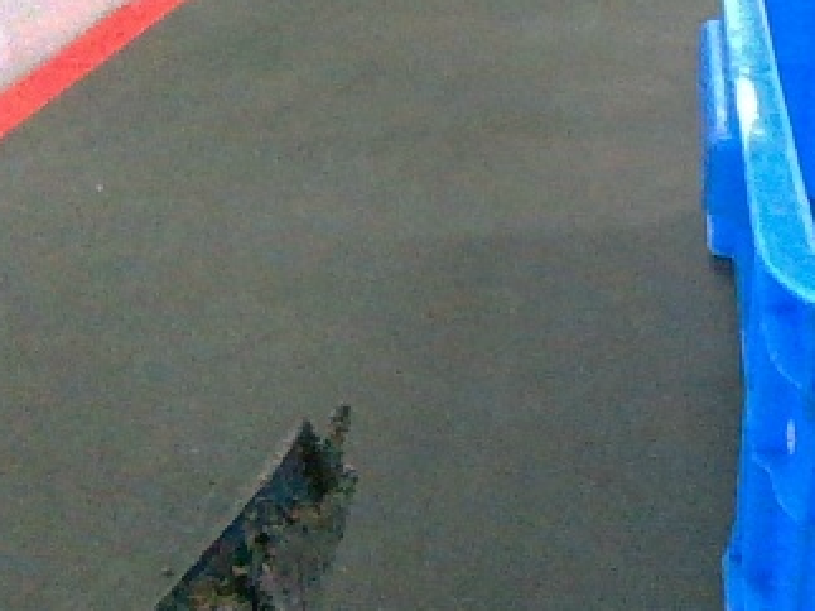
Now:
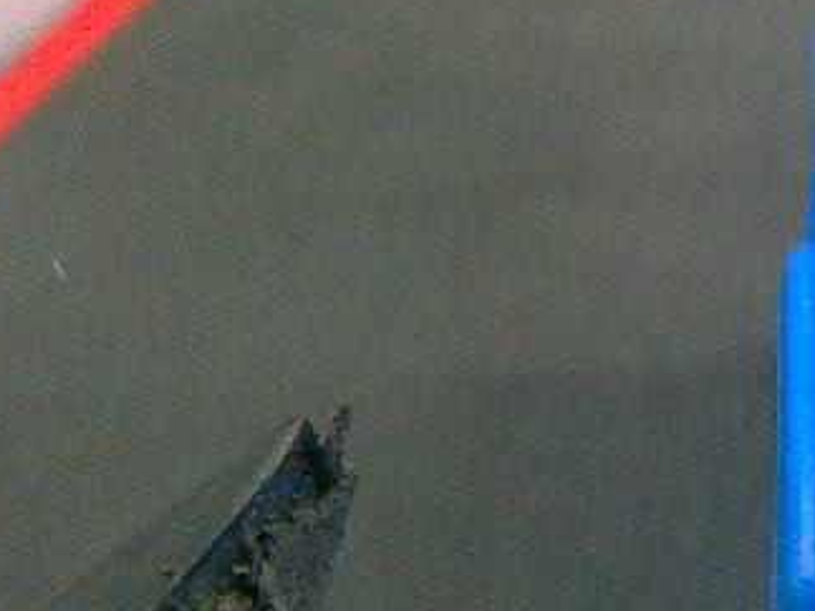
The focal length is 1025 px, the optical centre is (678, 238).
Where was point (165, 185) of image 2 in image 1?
[183, 136]
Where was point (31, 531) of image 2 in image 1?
[99, 340]
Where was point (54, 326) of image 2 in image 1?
[99, 222]
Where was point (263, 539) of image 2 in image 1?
on the gripper
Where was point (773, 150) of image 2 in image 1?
[694, 102]
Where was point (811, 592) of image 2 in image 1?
[724, 147]
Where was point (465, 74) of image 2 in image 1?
[433, 65]
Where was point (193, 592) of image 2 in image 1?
on the gripper
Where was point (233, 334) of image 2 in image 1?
[254, 221]
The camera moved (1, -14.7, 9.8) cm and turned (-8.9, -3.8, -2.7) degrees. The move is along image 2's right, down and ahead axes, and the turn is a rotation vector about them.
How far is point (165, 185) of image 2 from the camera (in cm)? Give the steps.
In image 1: (183, 136)
Lens distortion: small
With the camera's turn undone = (183, 136) rotated by (8.9, 3.8, 2.7) degrees = (260, -45)
Shift in y = -45 − 185 = -230 px
Pixels from centre = -45 − 238 = -283 px
Depth = (focal length × move down − pixels from centre × move ahead) ÷ shift = (1025 × (-14.7) − (-283) × 9.8) ÷ (-230) = (-15067.5 − (-2773.4)) ÷ (-230) = -12294.1 ÷ (-230) = 53.5 cm
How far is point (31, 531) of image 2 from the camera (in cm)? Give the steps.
In image 1: (99, 340)
Lens distortion: small
With the camera's turn undone = (99, 340) rotated by (8.9, 3.8, 2.7) degrees = (186, 155)
Shift in y = 155 − 531 = -376 px
Pixels from centre = 155 − 238 = -83 px
Depth = (focal length × move down − pixels from centre × move ahead) ÷ shift = (1025 × (-14.7) − (-83) × 9.8) ÷ (-376) = (-15067.5 − (-813.4)) ÷ (-376) = -14254.1 ÷ (-376) = 37.9 cm
